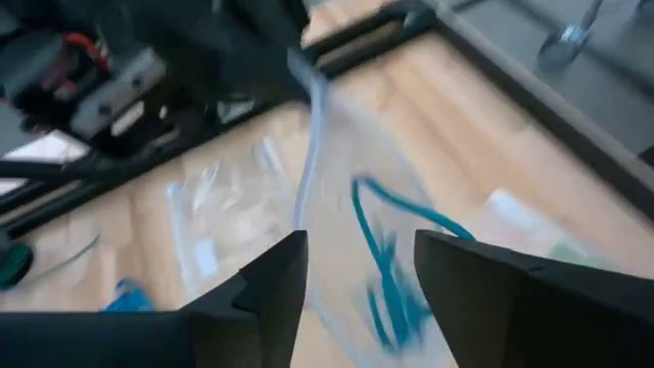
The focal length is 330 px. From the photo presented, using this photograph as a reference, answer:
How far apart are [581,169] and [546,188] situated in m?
0.04

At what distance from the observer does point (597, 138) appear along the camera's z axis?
0.33 m

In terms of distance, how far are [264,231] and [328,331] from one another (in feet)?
0.43

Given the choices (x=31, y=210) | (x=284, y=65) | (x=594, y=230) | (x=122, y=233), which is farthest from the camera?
(x=31, y=210)

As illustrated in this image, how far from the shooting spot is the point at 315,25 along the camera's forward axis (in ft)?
1.82

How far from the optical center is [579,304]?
0.156 ft

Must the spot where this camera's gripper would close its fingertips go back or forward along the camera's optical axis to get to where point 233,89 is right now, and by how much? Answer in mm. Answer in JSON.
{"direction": "forward", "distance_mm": 50}

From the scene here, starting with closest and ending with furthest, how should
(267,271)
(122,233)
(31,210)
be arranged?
(267,271)
(122,233)
(31,210)

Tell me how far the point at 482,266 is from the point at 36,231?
58.7 centimetres

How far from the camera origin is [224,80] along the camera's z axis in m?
0.16

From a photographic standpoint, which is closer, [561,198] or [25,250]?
[561,198]

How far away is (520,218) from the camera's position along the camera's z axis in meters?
0.33

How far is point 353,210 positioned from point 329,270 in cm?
7.2

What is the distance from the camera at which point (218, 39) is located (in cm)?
12.5

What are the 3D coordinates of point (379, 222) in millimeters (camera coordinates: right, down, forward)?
(55, 39, 359)

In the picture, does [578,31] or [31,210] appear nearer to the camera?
[31,210]

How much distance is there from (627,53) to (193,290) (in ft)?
5.47

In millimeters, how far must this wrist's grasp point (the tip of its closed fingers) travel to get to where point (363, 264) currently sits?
240

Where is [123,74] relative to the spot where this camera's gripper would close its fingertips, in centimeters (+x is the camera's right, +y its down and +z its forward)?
(-10.5, -7.0, 4.2)

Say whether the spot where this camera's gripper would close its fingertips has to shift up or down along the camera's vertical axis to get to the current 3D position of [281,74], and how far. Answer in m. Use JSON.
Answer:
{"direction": "up", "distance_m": 0.057}

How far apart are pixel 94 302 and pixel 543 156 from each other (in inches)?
21.00

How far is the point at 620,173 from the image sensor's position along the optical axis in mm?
315

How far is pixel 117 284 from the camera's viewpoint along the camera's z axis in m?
0.39

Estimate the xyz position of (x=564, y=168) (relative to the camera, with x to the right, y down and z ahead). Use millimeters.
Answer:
(247, -19, 345)

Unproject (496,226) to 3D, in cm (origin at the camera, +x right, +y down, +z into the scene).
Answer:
(16.7, 4.0, 33.0)

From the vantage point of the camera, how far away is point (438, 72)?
0.45 m

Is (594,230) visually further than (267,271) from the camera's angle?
Yes
